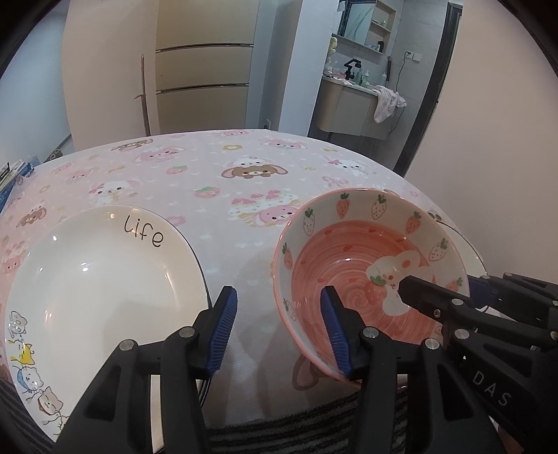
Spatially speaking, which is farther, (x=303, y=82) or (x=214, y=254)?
(x=303, y=82)

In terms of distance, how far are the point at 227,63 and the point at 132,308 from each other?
1.220m

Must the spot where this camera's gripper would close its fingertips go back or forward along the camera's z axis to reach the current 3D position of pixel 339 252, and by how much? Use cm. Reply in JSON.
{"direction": "forward", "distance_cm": 3.4}

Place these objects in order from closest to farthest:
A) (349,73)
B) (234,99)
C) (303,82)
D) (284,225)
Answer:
(284,225)
(234,99)
(303,82)
(349,73)

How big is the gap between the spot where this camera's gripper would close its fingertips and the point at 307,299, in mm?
26

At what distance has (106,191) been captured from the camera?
0.779 feet

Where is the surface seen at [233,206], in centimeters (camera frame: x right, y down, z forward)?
(-5.4, -3.5, 25.1)

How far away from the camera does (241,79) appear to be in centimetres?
94.8

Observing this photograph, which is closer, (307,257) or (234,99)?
(307,257)

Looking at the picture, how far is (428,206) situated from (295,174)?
27.1 centimetres

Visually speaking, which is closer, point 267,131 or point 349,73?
point 267,131

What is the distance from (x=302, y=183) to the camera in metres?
0.309

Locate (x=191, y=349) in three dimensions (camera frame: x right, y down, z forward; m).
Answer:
(-0.033, 0.043, 0.068)

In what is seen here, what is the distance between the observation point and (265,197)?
0.272 meters

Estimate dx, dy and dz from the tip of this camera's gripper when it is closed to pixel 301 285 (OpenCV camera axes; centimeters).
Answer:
(1.6, -0.1, 1.2)

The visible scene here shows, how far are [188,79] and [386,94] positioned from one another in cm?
141.7

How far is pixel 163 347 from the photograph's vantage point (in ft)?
0.207

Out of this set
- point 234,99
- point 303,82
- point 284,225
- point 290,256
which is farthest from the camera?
point 303,82

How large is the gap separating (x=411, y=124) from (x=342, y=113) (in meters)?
0.758

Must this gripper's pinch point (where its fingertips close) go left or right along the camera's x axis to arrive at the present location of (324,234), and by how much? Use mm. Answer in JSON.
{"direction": "right", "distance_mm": 34}

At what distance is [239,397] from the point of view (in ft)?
0.384

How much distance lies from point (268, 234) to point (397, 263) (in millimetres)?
133

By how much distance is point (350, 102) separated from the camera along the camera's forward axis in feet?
4.249

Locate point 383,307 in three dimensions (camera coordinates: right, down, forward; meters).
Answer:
(0.084, 0.058, 0.150)

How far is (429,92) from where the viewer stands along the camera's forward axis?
3.913 feet

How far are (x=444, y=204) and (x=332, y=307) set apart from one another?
53.0cm

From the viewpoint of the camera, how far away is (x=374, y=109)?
4.537 feet
